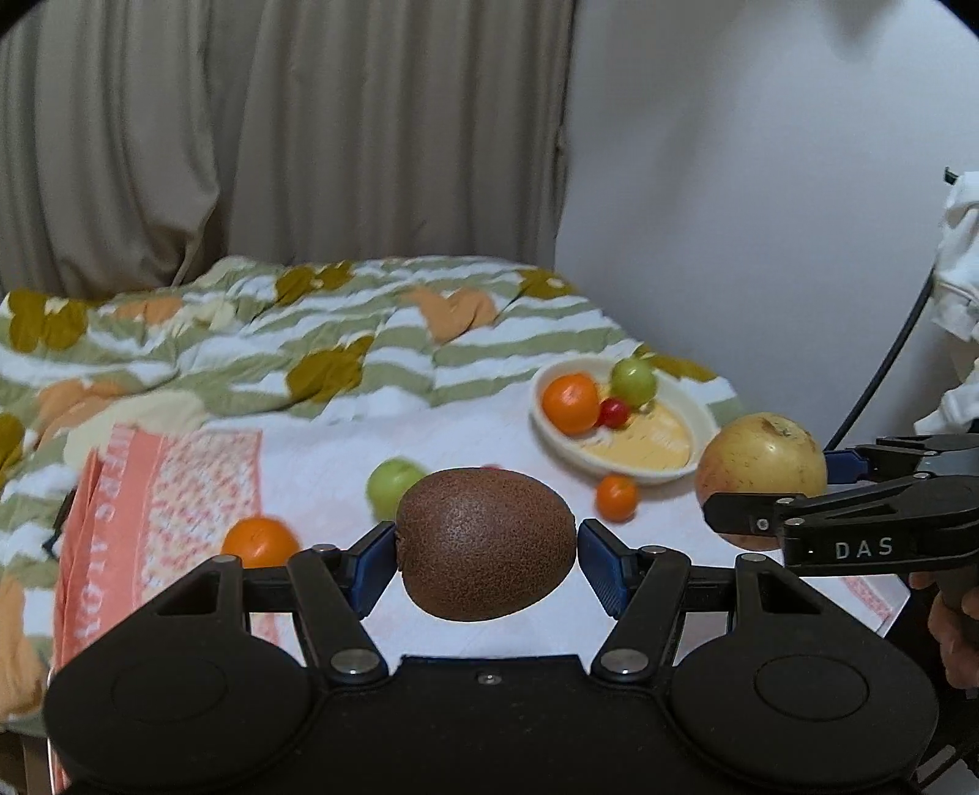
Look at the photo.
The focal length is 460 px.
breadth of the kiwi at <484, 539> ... 0.056 meters
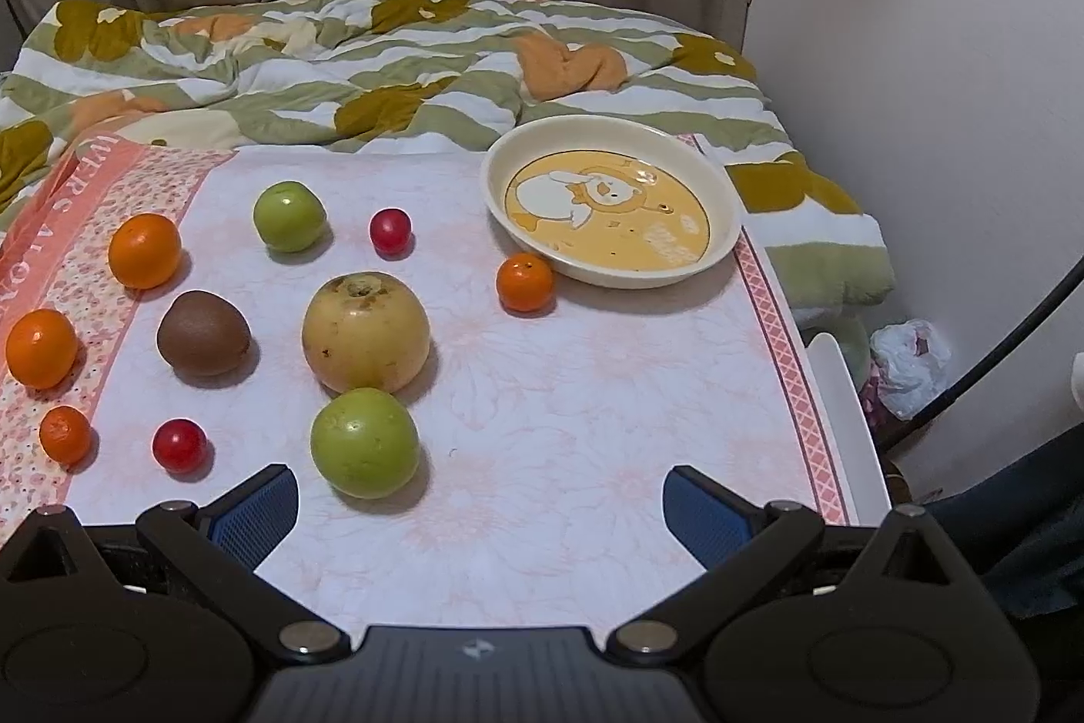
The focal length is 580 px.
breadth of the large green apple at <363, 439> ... 0.052 meters
